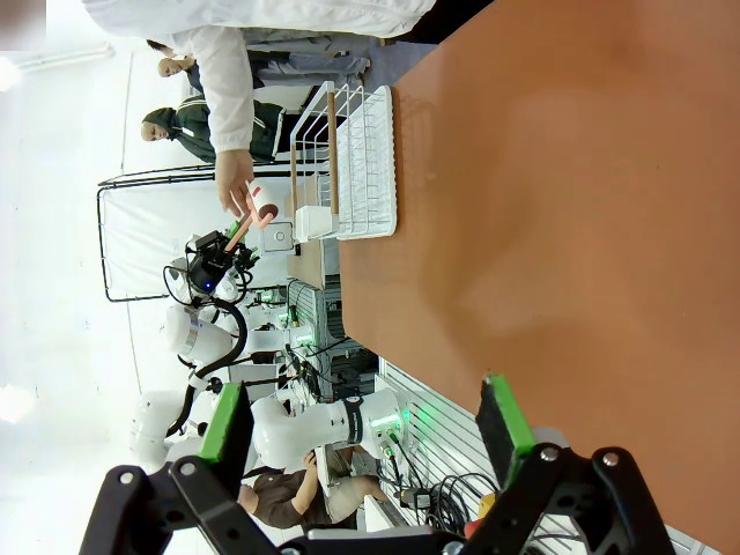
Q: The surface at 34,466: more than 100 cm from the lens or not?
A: yep
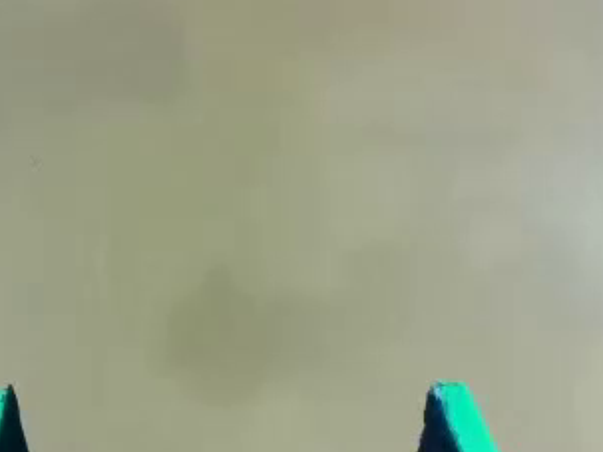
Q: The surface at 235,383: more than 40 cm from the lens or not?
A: nope
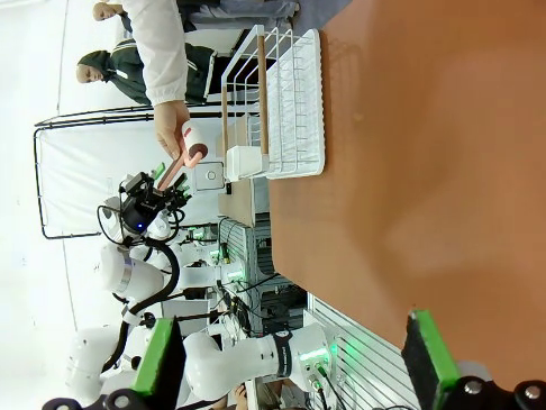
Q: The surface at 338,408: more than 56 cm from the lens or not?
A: yep
